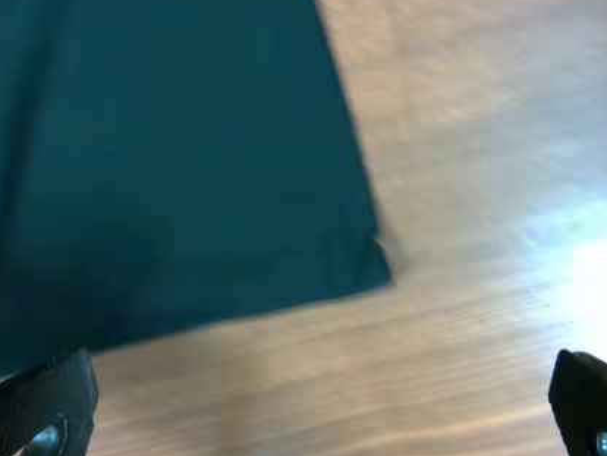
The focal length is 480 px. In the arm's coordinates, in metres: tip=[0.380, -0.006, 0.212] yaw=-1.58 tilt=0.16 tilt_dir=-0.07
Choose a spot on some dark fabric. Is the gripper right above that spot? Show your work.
Dark fabric: pixel (122, 200)
Going straight down, the gripper lands at: (333, 159)
Gap right in the image ≈ -0.144 m
Gap up in the image ≈ -0.029 m
Image right, in the arm's axes = (cos(yaw), sin(yaw)) = (cos(-1.58), sin(-1.58)) = (-0.009, -1.000)
Image up, in the arm's axes = (-sin(yaw), cos(yaw)) = (1.000, -0.009)
Move = gap right × image right + gap up × image up = -0.144 × (-0.009, -1.000) + (-0.029) × (1.000, -0.009) = (-0.028, 0.144) m
Target = tip + move = (0.380, -0.006) + (-0.028, 0.144) = (0.352, 0.138) m
Distance to move = √((-0.028)² + 0.144²) = 0.147 m
Lined up (within 0.02 m)? 0.147 ≥ 0.02, so no
